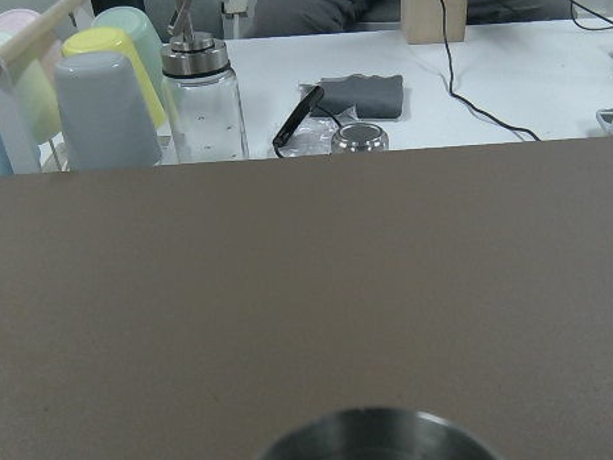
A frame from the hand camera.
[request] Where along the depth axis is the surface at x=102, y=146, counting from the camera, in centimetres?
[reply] The surface at x=102, y=146 sits about 48.8 cm away.
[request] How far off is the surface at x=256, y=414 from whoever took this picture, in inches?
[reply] 10.0 in or so.
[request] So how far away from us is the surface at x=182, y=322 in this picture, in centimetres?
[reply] Maybe 30.8 cm.
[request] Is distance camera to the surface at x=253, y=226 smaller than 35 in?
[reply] Yes.
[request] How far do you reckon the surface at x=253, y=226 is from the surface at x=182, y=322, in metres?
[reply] Looks like 0.090 m.
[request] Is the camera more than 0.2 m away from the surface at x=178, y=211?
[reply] Yes.
